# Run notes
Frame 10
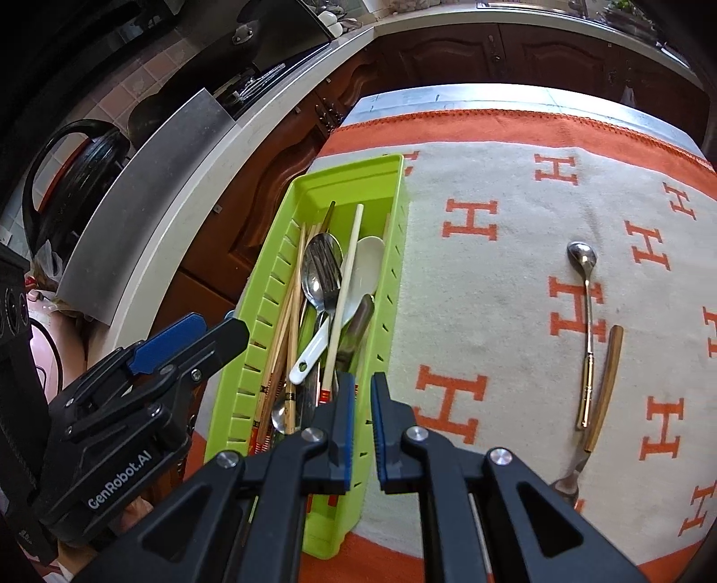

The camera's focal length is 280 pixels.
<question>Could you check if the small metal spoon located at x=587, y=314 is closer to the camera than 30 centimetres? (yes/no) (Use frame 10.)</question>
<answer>Yes.</answer>
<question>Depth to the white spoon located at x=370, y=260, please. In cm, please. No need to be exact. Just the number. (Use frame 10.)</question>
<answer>20</answer>
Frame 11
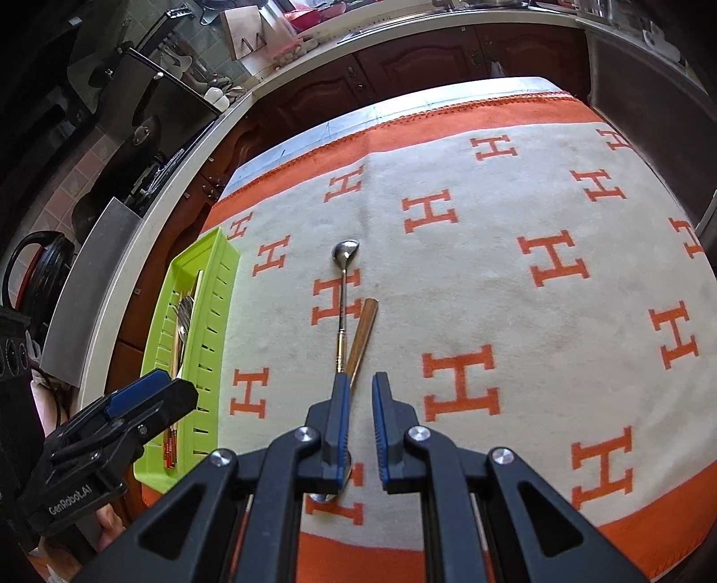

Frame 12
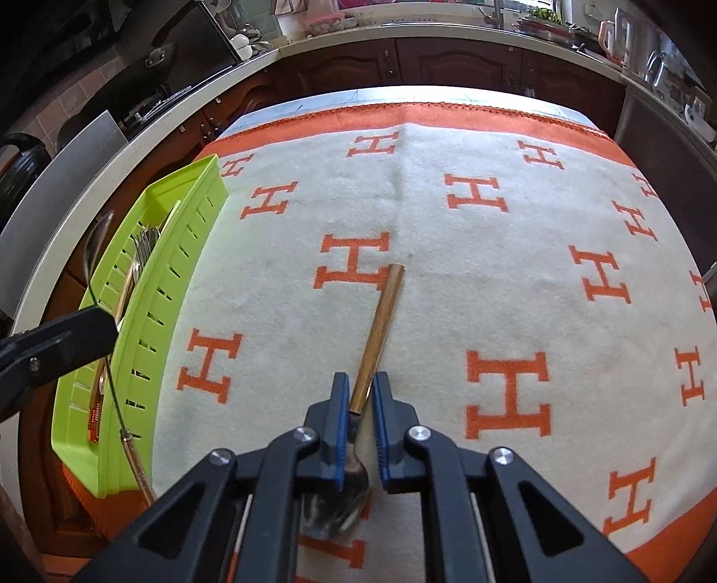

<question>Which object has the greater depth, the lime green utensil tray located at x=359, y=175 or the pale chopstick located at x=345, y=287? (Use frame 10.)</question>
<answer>lime green utensil tray</answer>
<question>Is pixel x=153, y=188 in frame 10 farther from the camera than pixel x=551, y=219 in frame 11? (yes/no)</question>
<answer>Yes.</answer>
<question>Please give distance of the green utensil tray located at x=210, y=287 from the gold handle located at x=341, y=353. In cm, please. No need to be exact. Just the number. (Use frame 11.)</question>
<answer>16</answer>
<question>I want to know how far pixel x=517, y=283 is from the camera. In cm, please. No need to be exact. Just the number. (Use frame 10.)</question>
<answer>17</answer>
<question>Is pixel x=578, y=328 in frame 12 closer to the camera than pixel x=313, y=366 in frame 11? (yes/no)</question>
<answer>Yes.</answer>
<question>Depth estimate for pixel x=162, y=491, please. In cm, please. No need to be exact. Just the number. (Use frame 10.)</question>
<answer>26</answer>
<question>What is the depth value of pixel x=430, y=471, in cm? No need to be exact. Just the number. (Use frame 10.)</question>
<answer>6</answer>
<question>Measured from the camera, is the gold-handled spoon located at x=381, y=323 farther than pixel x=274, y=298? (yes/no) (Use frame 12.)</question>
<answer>No.</answer>
